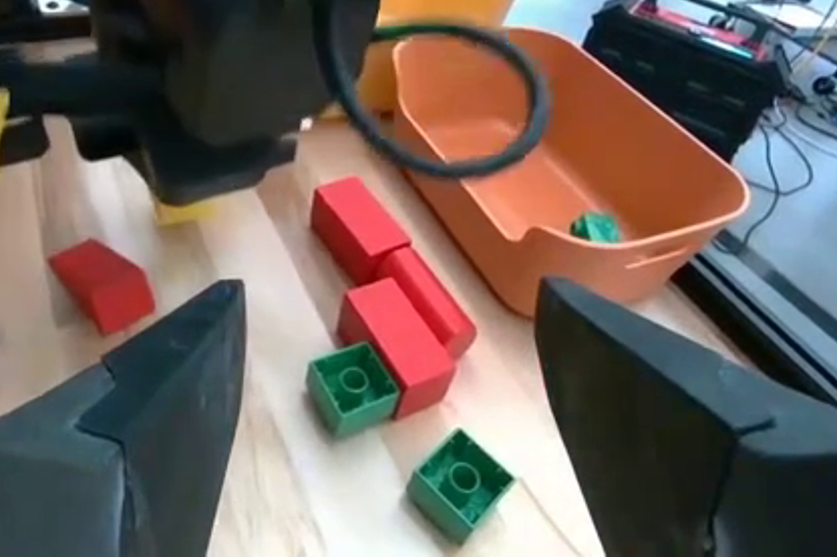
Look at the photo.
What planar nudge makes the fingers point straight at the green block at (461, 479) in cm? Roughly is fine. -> right by 5 cm, down by 16 cm
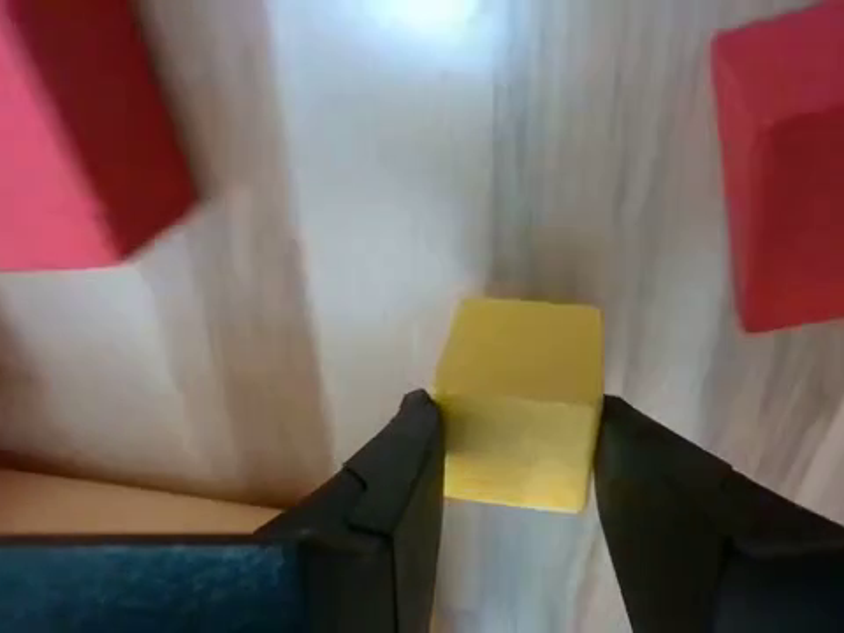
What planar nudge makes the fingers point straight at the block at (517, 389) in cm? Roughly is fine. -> left by 0 cm, up by 1 cm
